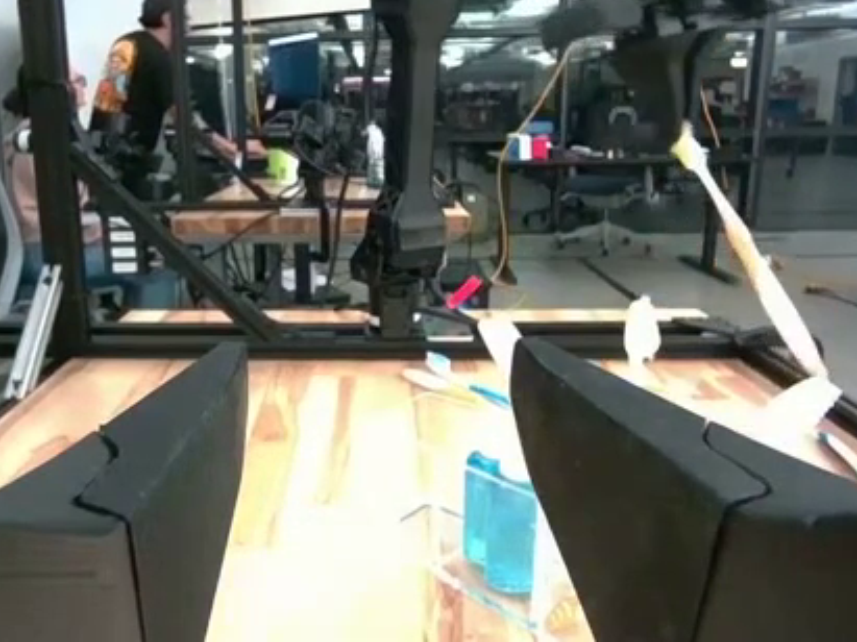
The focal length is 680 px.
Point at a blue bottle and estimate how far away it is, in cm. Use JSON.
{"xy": [484, 467], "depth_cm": 38.6}
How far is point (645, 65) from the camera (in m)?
0.449
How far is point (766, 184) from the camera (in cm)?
419.4
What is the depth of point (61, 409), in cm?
62.7
